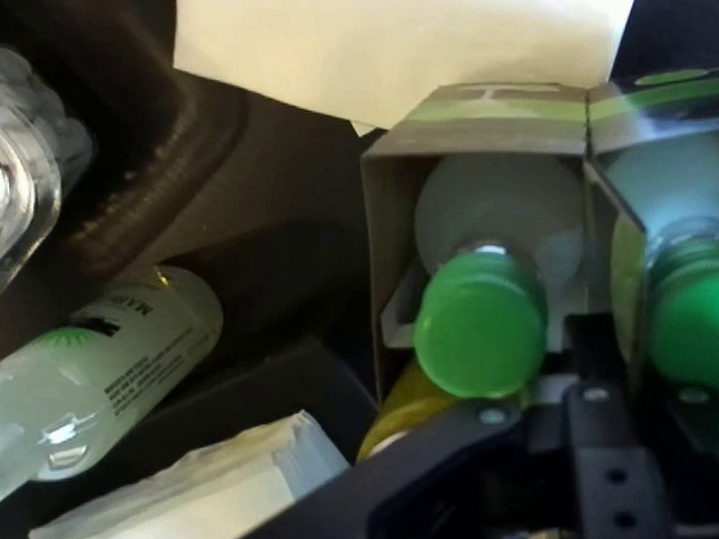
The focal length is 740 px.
Q1. depth from camera for the spot at pixel [488, 75]
In cm, please.
A1. About 28.3 centimeters

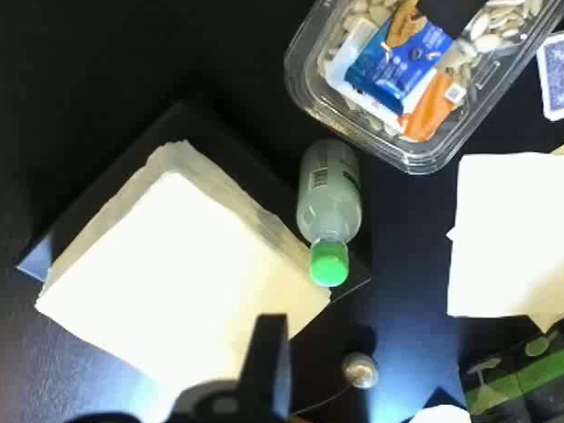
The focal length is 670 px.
Q2. depth from camera for the spot at pixel [171, 364]
In cm, please.
A2. About 57.0 centimeters

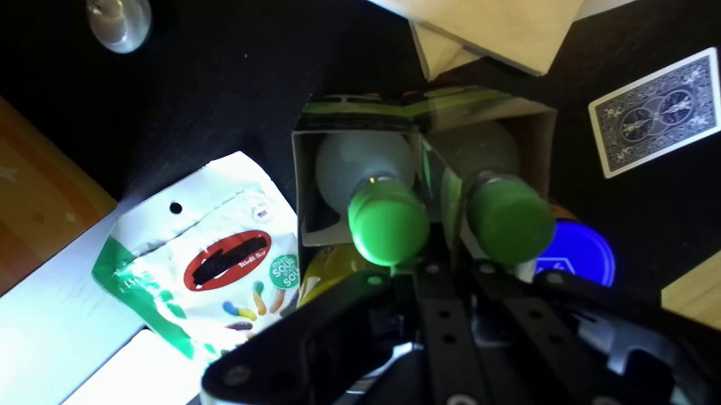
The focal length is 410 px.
Q3. depth from camera for the spot at pixel [689, 80]
In cm, please.
A3. About 28.4 centimeters

